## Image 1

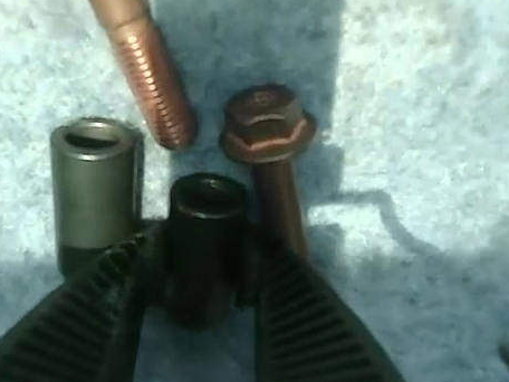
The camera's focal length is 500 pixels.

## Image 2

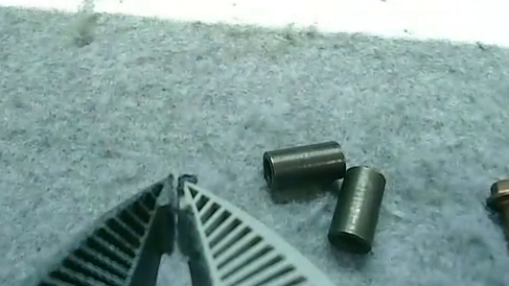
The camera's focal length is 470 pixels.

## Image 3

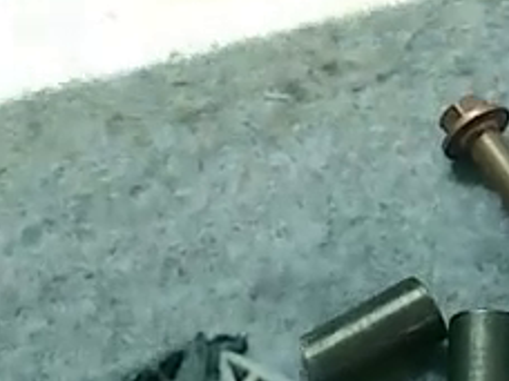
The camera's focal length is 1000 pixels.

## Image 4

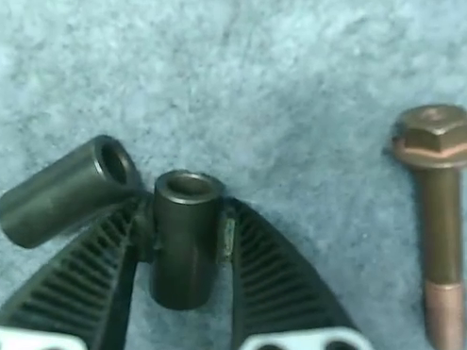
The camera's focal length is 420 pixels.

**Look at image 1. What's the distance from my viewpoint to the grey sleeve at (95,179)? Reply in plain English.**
Along the camera's viewing axis, the grey sleeve at (95,179) is 10 cm out.

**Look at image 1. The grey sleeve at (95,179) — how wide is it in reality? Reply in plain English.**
The grey sleeve at (95,179) measures 2 cm across.

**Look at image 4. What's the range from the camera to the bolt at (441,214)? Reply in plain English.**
The depth at the bolt at (441,214) is 10 cm.

